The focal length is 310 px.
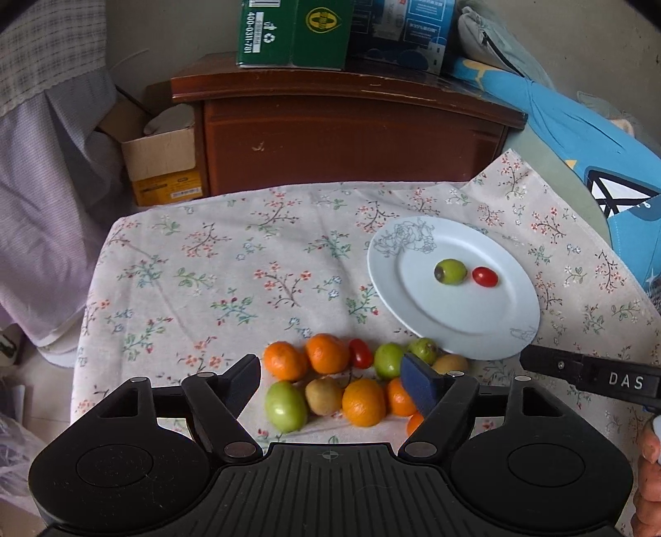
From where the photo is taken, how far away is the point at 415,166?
0.416 metres

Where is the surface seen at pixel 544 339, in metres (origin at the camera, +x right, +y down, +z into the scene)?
(0.232, 0.059, 0.274)

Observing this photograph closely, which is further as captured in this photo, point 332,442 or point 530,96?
point 530,96

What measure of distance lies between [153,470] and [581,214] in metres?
0.479

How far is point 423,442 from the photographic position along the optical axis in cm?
6.3

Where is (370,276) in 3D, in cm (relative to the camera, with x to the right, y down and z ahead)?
(3.7, -0.8, 28.9)

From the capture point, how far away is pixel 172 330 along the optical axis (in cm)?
24.0

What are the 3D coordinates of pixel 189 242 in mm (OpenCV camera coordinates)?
(-157, -48, 315)

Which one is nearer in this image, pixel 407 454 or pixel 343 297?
pixel 407 454

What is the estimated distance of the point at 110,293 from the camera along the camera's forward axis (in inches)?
9.83

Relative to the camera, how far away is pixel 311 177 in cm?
38.8

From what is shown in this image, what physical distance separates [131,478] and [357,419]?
16.8 centimetres

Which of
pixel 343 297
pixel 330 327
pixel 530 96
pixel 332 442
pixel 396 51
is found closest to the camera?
pixel 332 442

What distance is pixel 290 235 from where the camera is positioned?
33.6 centimetres

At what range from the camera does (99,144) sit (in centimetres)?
33.6

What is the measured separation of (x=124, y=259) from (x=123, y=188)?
0.787ft

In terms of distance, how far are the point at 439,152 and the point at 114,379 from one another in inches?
18.77

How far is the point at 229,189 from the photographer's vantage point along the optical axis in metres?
0.364

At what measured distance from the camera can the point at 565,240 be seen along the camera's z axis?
13.29 inches

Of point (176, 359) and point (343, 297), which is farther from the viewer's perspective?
point (343, 297)

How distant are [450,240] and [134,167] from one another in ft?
1.588

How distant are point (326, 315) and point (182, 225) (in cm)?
20.6

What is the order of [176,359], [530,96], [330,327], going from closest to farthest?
[176,359], [330,327], [530,96]
